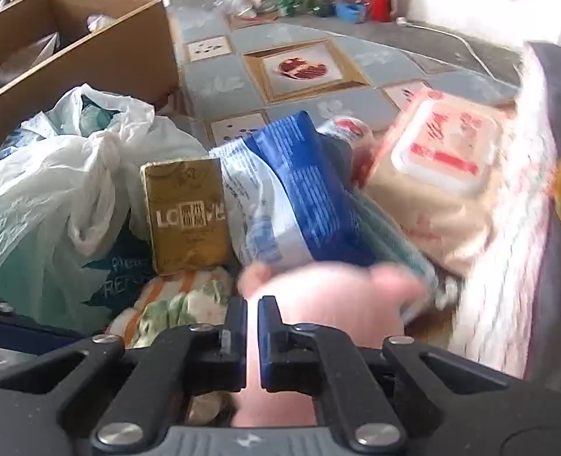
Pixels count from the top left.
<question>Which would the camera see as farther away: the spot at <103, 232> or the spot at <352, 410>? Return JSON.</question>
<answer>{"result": "spot at <103, 232>"}</answer>
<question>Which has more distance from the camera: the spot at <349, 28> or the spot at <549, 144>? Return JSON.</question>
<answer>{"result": "spot at <349, 28>"}</answer>
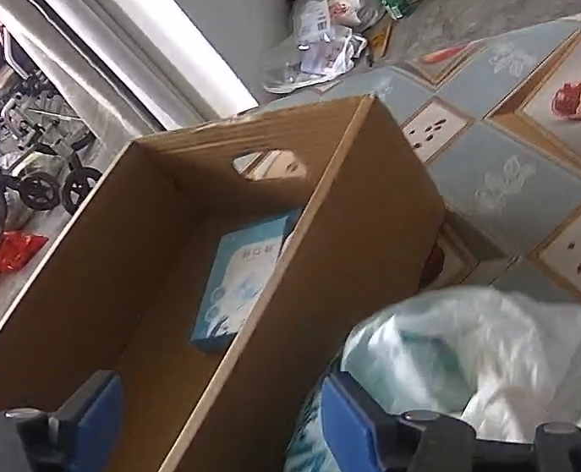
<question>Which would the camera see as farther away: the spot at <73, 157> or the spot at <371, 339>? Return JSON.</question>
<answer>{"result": "spot at <73, 157>"}</answer>
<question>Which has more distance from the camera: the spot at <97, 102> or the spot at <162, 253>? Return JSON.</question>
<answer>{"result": "spot at <97, 102>"}</answer>
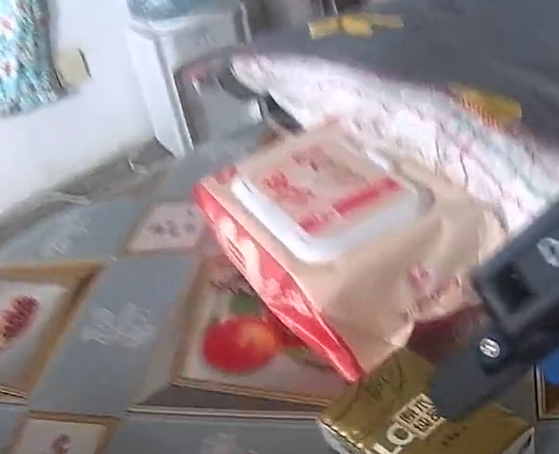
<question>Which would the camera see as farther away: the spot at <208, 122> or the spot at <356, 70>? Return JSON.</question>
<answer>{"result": "spot at <208, 122>"}</answer>
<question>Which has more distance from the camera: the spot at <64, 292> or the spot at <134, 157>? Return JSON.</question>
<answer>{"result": "spot at <134, 157>"}</answer>
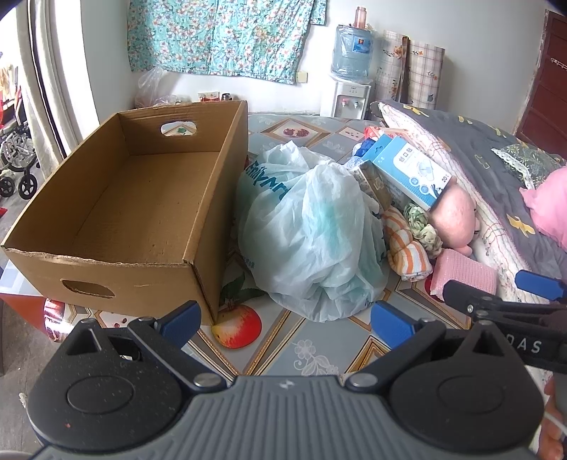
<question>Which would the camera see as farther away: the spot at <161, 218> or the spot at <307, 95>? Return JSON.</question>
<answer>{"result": "spot at <307, 95>"}</answer>
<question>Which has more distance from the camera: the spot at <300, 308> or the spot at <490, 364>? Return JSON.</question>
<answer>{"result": "spot at <300, 308>"}</answer>
